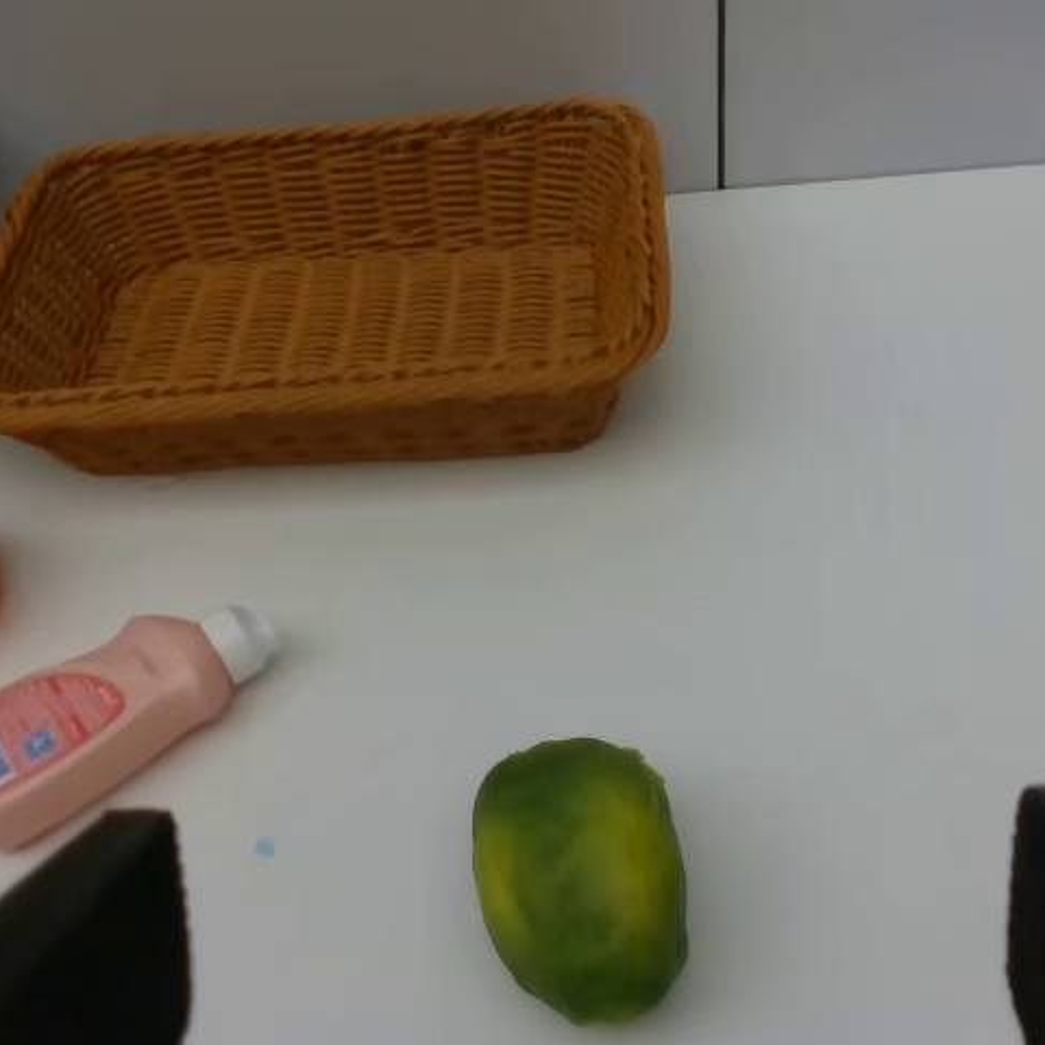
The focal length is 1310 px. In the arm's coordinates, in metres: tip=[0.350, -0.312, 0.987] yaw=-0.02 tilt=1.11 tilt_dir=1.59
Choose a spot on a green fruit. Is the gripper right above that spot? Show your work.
Green fruit: at (580, 878)
Where the gripper would land: below the image
Gap right in the image ~ -0.011 m
Gap up in the image ~ 0.107 m
Image right, in the arm's axes = (cos(yaw), sin(yaw)) = (cos(-0.02), sin(-0.02)) = (1.000, -0.020)
Image up, in the arm's axes = (-sin(yaw), cos(yaw)) = (0.020, 1.000)
Move = gap right * image right + gap up * image up = -0.011 * (1.000, -0.020) + 0.107 * (0.020, 1.000) = (-0.009, 0.107) m
Target = tip + move = (0.350, -0.312) + (-0.009, 0.107) = (0.341, -0.205) m
Length of the move = sqrt((-0.009)**2 + 0.107**2) = 0.107 m
Lined up (within 0.02 m)? 0.107 >= 0.02, so no
